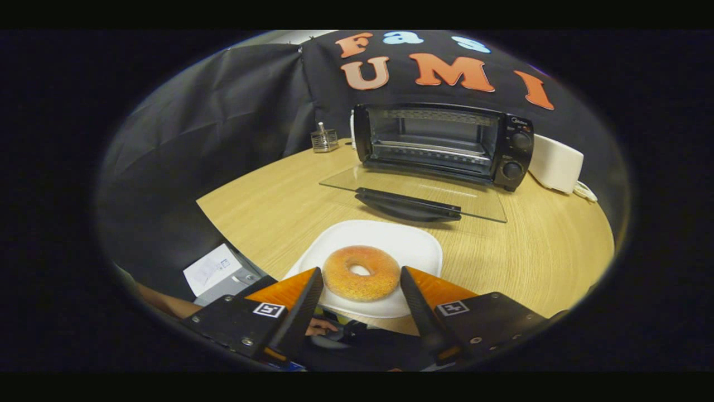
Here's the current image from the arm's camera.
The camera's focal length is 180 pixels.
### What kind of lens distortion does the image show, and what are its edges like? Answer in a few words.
Fisheye distortion, with dark edges.

### What is the Euclidean distance between the white plate seen at (x=390, y=237) and the black toaster oven seen at (x=446, y=142), in centimetres? Just the number.
38.3

### From the camera's point of view, which is nearer: the white plate seen at (x=390, y=237) or the black toaster oven seen at (x=446, y=142)?
white plate

### What's the camera's distance to the point at (x=446, y=189), in centimetres? Just the number.
32.4

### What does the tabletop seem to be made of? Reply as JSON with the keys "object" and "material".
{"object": "tabletop", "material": "wood or wood-look laminate"}

### Can you tell how far the point at (x=246, y=196) is from the camera, in centimetres? Just the number.
40.1

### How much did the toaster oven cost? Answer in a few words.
Can't tell from the photo.

